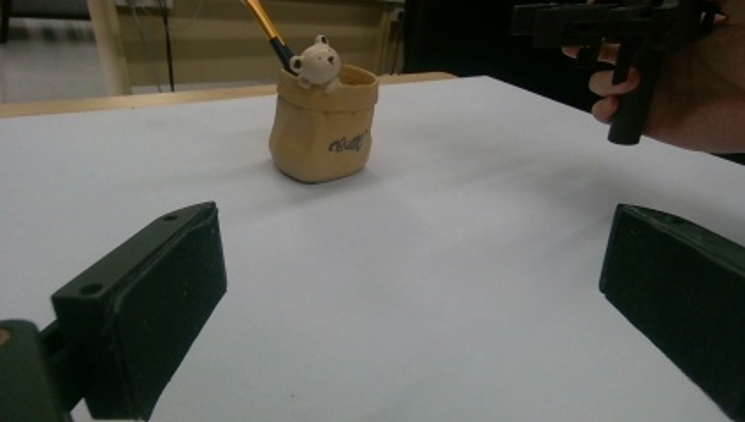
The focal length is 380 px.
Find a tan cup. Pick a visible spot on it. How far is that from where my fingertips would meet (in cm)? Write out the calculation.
Where the fingertips would meet: pixel (406, 217), depth ~ 11.2 cm
Tan cup: pixel (318, 139), depth ~ 28.2 cm
Forward = object depth - fingertip depth = 28.2 - 11.2 = 17.0 cm
Right of the fingertips ~ -4.9 cm
Down from the fingertips ~ -5.5 cm
Distance = sqrt(forward**2 + right**2 + down**2) = sqrt(17.0**2 + (-4.9)**2 + (-5.5)**2) = 18.5 cm
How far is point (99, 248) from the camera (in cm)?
21.2
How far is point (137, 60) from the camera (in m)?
1.360
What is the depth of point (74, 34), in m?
3.083
